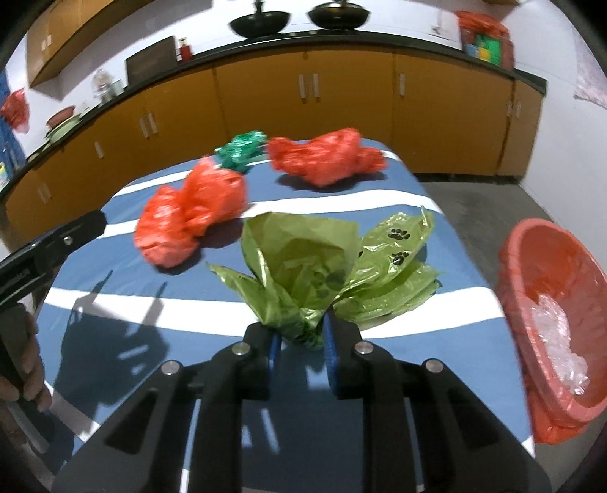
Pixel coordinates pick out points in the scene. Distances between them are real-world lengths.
Query: Find the distance between point column 317, row 297 and point column 172, row 270.
Result: 6.5 in
Query: Which lies at a shorter distance from the camera: point column 257, row 249 or point column 172, row 270?
Result: Point column 257, row 249
Query: Work out whether point column 317, row 297 or point column 239, row 372 is the more distant one.
Result: Point column 317, row 297
Query: I'd like the distance from the camera to point column 396, row 322.
Result: 5.6 in
Query: What depth does the camera see point column 255, row 365 at?
Result: 2.9 in
Query: Let me know the depth of point column 444, row 365.
Result: 2.4 in
